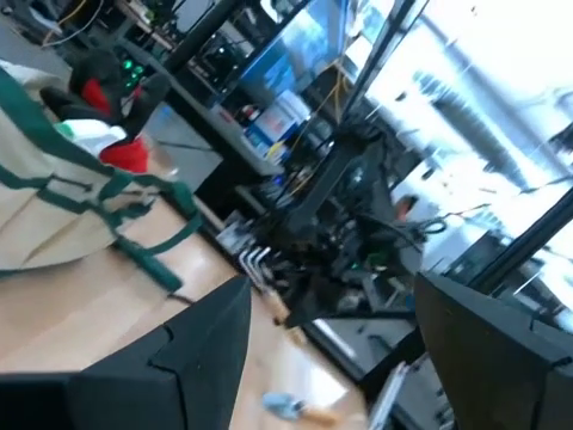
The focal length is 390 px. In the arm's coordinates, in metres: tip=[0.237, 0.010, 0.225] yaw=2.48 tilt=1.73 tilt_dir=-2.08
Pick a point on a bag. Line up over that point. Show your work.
Bag: at (22, 204)
Spot straight below the gripper: below the picture
Error right in the picture ≈ -0.151 m
Error up in the picture ≈ 0.169 m
Picture right, in the arm's axes = (cos(yaw), sin(yaw)) = (cos(2.48), sin(2.48)) = (-0.789, 0.614)
Picture up, in the arm's axes = (-sin(yaw), cos(yaw)) = (-0.614, -0.789)
Move = error right × picture right + error up × picture up = -0.151 × (-0.789, 0.614) + 0.169 × (-0.614, -0.789) = (0.015, -0.226) m
Goal = tip + move = (0.237, 0.010) + (0.015, -0.226) = (0.252, -0.216) m
Distance to move = √(0.015² + (-0.226)²) = 0.226 m
Lined up before moving (within 0.02 m)? 0.226 ≥ 0.02, so no
